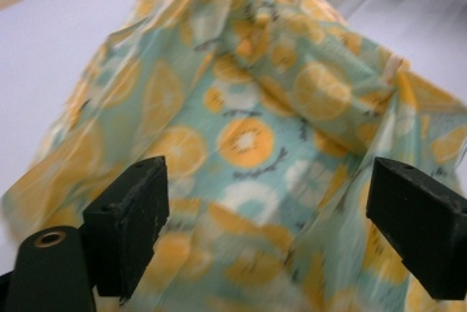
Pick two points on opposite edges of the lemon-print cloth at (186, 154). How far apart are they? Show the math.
Actual size ≈ 29.6 cm
Opposite edges: (38, 154), (461, 156)
Apparent size = √((461 - 38)² + (156 - 154)²) = 423 px
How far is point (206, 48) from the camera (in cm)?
20.6
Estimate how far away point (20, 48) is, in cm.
27.5
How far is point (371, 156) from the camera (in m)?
0.150
